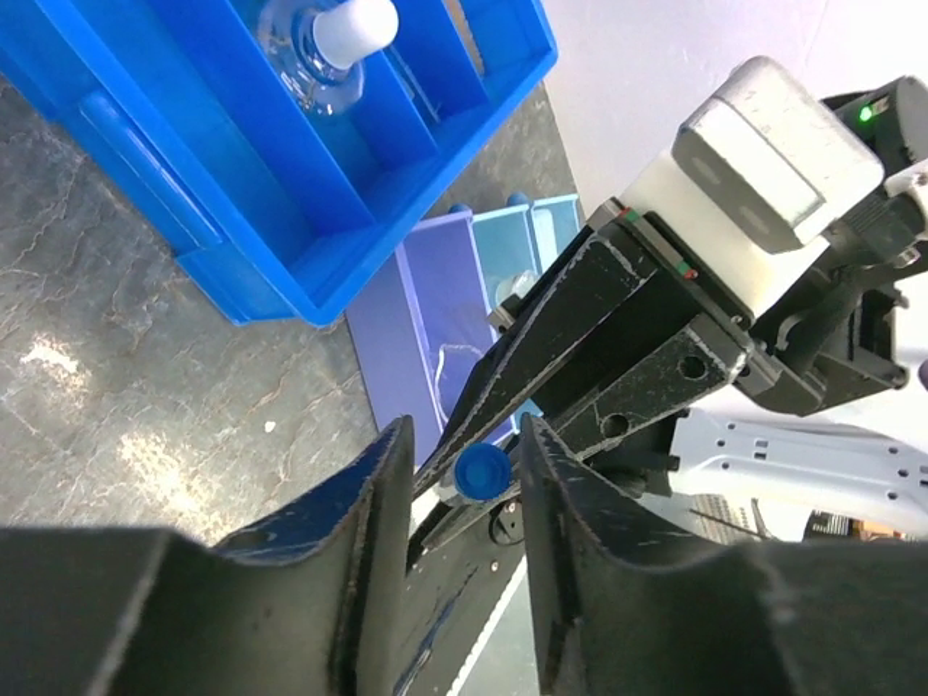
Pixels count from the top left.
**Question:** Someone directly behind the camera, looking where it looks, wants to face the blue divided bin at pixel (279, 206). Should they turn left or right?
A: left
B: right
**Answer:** A

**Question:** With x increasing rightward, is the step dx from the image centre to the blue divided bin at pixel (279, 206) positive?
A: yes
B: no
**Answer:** B

